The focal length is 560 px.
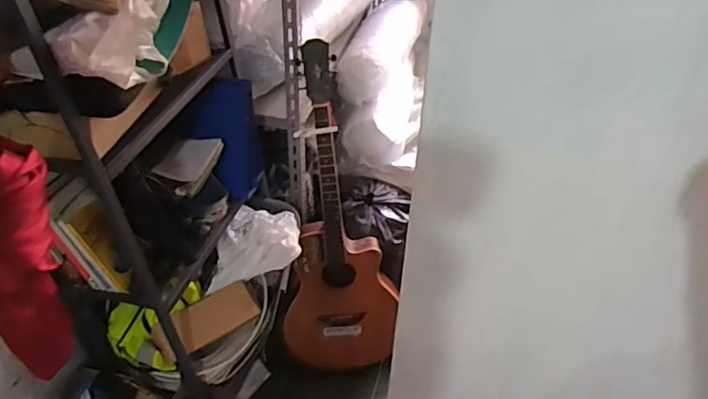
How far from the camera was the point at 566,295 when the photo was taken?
47.2 centimetres

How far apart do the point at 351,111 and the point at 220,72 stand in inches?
30.90

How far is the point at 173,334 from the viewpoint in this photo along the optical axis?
1.27 m

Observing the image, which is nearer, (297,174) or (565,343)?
(565,343)

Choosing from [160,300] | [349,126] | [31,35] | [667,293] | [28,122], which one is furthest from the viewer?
[349,126]

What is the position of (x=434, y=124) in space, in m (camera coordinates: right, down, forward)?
(0.055, -0.051, 0.404)

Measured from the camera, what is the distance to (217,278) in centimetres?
144.5

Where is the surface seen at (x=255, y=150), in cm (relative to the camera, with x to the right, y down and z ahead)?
(-27.0, -12.9, 150.4)

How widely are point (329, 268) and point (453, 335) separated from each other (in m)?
1.16

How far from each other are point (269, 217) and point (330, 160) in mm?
243

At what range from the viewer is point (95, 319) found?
135.7 centimetres

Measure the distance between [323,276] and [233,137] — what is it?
533 millimetres

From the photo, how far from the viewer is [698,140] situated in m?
0.38

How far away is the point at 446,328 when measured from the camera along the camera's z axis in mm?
542

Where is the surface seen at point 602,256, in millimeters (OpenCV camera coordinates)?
(185, 45, 435)

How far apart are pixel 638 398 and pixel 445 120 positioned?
32.6 cm

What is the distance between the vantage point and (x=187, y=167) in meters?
1.31

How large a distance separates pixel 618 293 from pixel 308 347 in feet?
4.48

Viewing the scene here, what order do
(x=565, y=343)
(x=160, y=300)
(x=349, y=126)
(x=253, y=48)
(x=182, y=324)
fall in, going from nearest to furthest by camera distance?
(x=565, y=343) < (x=160, y=300) < (x=182, y=324) < (x=253, y=48) < (x=349, y=126)

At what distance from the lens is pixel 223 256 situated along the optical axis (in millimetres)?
1536

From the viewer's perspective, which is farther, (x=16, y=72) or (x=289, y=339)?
(x=289, y=339)

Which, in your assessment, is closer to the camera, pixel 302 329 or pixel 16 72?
pixel 16 72

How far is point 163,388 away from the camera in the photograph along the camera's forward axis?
1369mm
